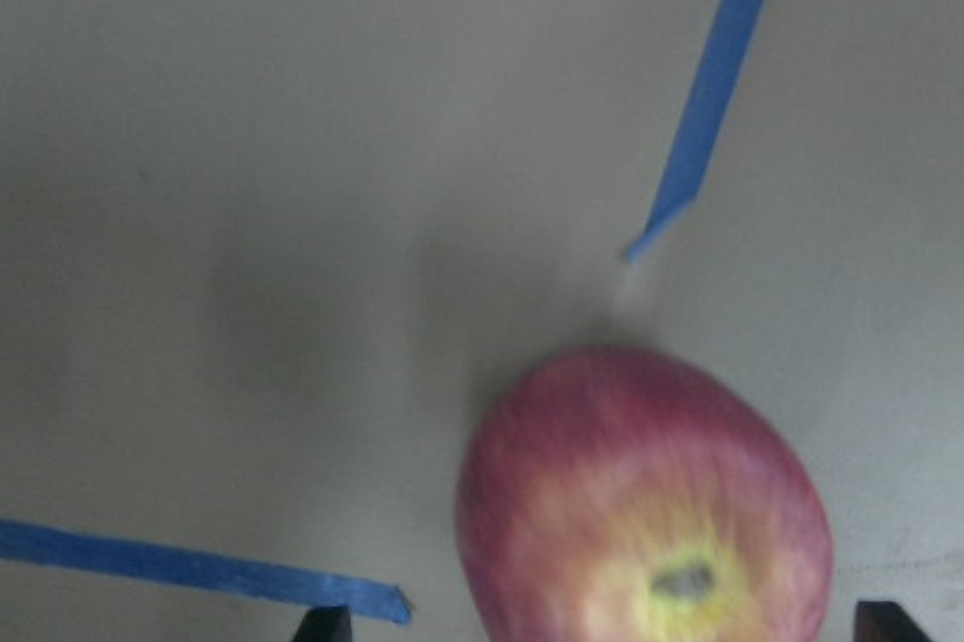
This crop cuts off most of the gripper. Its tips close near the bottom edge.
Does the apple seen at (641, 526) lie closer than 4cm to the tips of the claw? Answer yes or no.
yes
